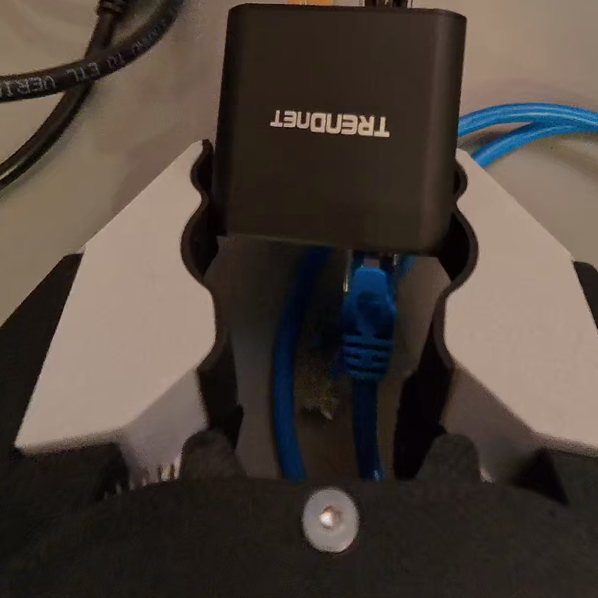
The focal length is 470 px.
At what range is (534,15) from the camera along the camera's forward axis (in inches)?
5.74

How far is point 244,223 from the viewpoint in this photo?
0.099m

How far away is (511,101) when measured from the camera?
0.480ft

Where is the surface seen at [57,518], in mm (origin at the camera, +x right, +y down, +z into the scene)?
(-26, 23, 61)

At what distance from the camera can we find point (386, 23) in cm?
8.6

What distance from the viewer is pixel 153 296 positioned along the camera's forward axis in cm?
8.5

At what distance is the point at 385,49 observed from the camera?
0.286ft

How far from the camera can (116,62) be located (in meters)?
0.122

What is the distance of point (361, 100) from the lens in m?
0.090

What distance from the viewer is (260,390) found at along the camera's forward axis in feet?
0.491
